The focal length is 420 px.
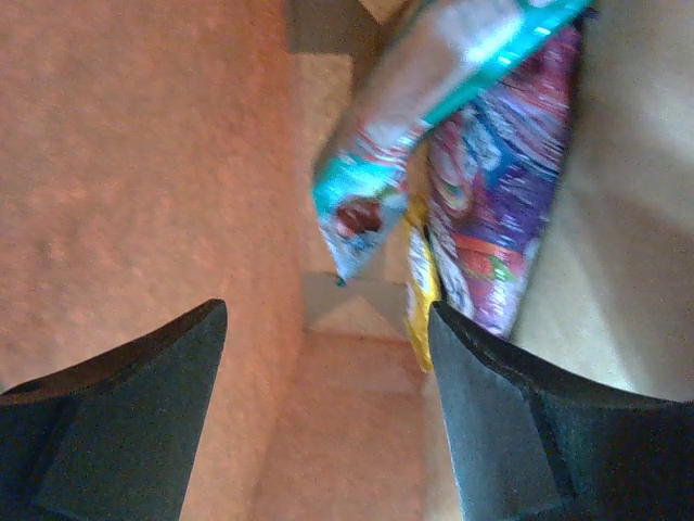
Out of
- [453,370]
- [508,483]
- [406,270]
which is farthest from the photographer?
[406,270]

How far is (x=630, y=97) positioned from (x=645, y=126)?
0.040 feet

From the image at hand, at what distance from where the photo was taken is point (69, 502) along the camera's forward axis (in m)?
0.069

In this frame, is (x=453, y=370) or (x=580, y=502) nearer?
(x=580, y=502)

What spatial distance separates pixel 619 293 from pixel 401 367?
0.247 metres

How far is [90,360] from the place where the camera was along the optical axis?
0.091m

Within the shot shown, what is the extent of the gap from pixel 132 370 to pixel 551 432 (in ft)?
0.256

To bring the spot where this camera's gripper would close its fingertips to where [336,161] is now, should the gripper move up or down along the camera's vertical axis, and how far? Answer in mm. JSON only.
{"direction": "up", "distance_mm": 69}

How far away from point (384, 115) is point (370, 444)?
237mm

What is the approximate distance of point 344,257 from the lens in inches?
9.56

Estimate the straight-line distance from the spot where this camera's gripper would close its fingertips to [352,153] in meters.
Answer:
0.096

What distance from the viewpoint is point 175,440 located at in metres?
0.106

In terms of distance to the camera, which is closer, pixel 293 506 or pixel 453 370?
pixel 453 370

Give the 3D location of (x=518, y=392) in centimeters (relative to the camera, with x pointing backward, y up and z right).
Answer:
(-7.5, -2.4, 3.1)

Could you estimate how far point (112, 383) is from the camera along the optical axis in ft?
0.257

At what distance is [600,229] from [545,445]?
106mm

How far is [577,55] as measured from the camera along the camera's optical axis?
0.157 metres

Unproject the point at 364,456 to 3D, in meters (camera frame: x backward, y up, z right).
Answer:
(-0.308, -0.146, 0.015)

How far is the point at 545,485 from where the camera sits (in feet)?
0.218

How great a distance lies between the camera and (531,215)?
190mm

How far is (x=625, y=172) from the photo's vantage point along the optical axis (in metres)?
0.133

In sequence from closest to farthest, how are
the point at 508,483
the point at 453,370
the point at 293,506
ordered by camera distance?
the point at 508,483, the point at 453,370, the point at 293,506

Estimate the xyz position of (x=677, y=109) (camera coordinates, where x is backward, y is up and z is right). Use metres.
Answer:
(-0.114, 0.040, 0.091)

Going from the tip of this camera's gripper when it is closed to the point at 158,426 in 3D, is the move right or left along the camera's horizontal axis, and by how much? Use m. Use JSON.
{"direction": "left", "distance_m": 0.036}

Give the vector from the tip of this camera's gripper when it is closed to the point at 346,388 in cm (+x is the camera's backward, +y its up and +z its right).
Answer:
(-20.0, -8.8, 0.8)

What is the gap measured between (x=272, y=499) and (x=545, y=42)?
0.992 ft

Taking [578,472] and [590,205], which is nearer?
[578,472]
